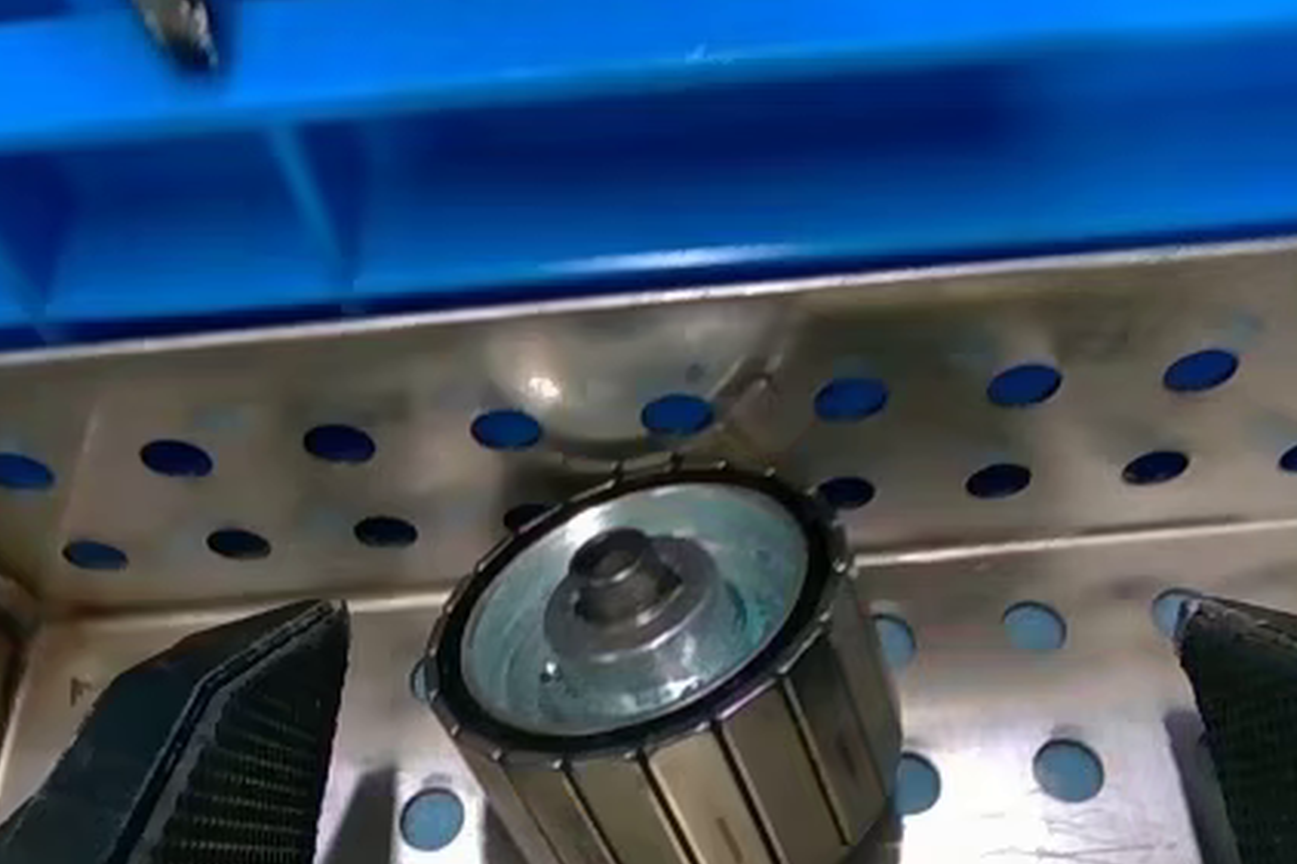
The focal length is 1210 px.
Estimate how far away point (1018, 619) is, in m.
0.116
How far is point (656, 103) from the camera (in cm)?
9.1
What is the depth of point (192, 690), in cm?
7.7
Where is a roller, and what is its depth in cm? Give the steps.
Location: (662, 721)
Endpoints: (494, 809), (860, 596)
Apparent span = √((860 − 494)² + (809 − 596)²) = 423 px
Real span ≈ 3.2 cm
Depth = focal length × real span ÷ apparent span = 1210 × 3.2 ÷ 423 = 9.2 cm
